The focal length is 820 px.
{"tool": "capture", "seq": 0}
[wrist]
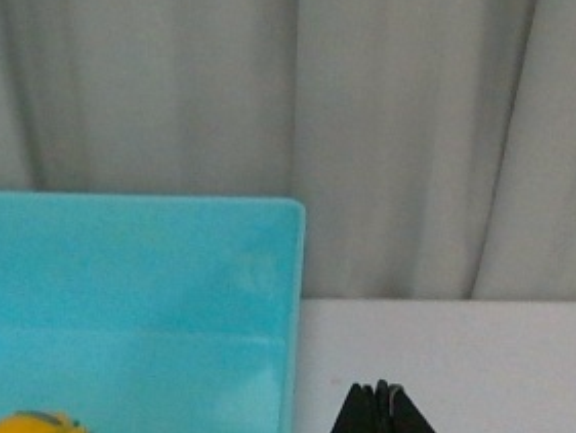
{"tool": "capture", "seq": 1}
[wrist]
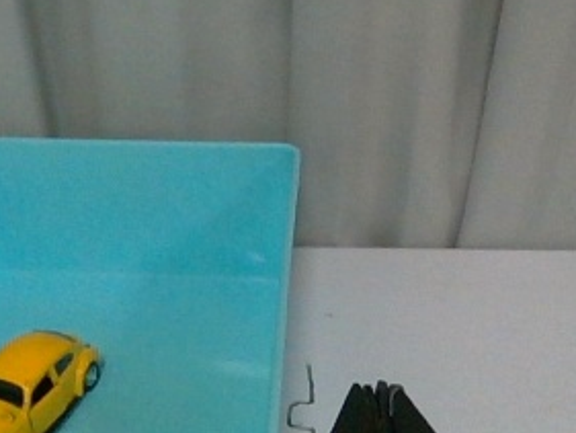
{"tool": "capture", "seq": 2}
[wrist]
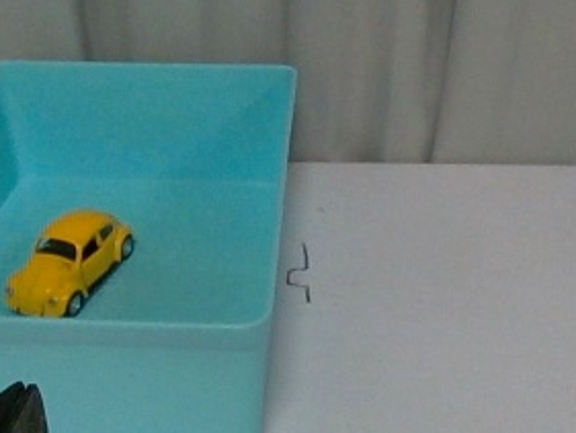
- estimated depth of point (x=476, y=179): 68.0 centimetres.
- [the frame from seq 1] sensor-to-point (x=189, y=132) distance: 56.0 centimetres.
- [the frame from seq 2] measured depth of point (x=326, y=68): 59.6 centimetres.
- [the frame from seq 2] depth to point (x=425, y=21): 58.3 centimetres.
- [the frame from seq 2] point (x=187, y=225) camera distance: 61.3 centimetres.
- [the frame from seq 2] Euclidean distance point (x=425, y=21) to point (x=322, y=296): 20.9 centimetres.
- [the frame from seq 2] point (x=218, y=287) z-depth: 54.6 centimetres.
